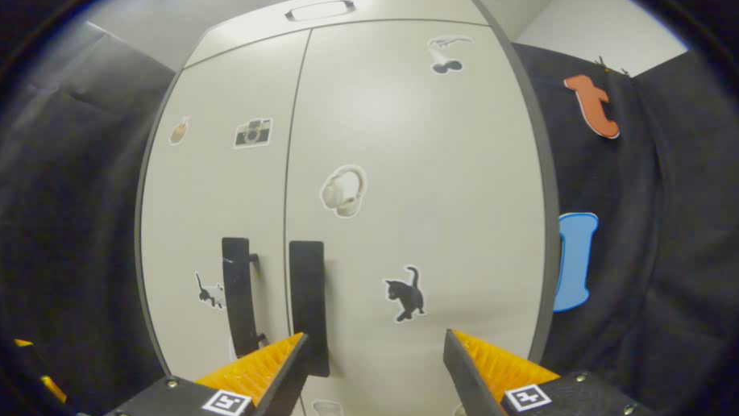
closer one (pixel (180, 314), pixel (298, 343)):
pixel (298, 343)
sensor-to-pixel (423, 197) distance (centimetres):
22.7
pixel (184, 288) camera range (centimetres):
24.8
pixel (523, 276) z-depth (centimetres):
20.3
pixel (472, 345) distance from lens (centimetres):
12.0
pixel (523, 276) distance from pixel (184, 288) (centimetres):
38.2
